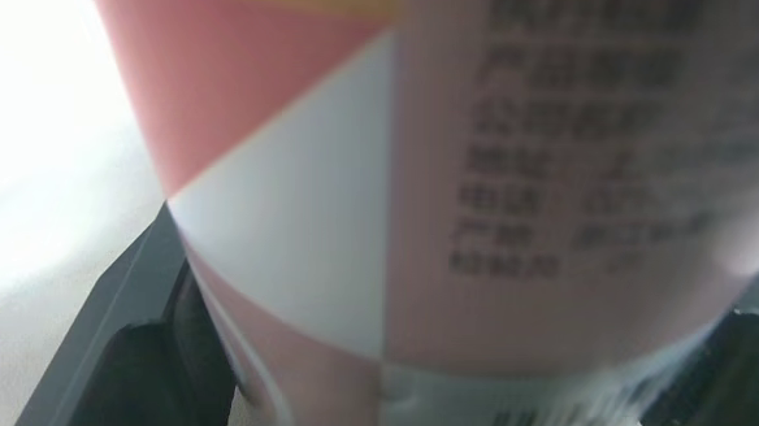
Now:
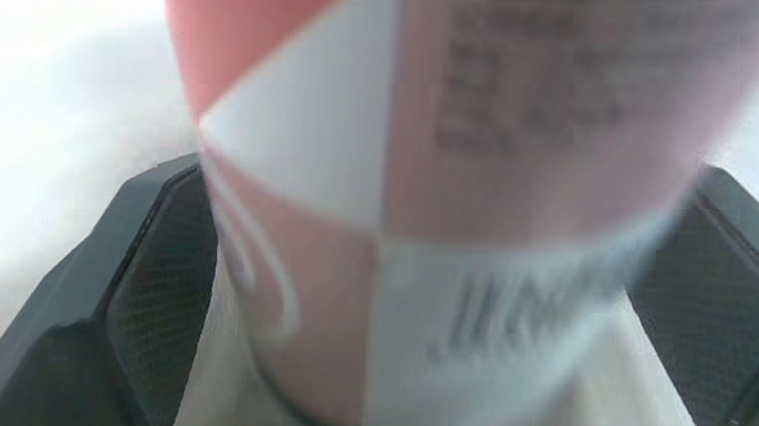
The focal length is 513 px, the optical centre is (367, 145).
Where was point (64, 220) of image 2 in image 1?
[46, 289]
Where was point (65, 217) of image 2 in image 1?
[48, 286]
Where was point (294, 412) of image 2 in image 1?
out of view
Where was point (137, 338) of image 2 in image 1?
on the gripper
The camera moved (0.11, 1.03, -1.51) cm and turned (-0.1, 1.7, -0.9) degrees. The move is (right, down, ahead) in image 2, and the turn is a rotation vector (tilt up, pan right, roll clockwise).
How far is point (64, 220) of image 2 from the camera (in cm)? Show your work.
In image 1: (46, 289)
Lens distortion: small
Corrected for the turn = (46, 289) rotated by (0.1, -1.7, 0.9) degrees = (22, 286)
Parallax in y = 286 − 220 = 66 px
Pixels from centre = 286 − 145 = 141 px
Depth = (focal length × move down − pixels from centre × move ahead) ÷ parallax = (513 × 1.03 − 141 × (-1.51)) ÷ 66 = (528.39 − (-212.91)) ÷ 66 = 741.3 ÷ 66 = 11.2 cm
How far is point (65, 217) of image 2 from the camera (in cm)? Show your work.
In image 1: (48, 286)
Lens distortion: small
Corrected for the turn = (48, 286) rotated by (0.1, -1.7, 0.9) degrees = (24, 283)
Parallax in y = 283 − 217 = 66 px
Pixels from centre = 283 − 145 = 138 px
Depth = (focal length × move down − pixels from centre × move ahead) ÷ parallax = (513 × 1.03 − 138 × (-1.51)) ÷ 66 = (528.39 − (-208.38)) ÷ 66 = 736.77 ÷ 66 = 11.2 cm
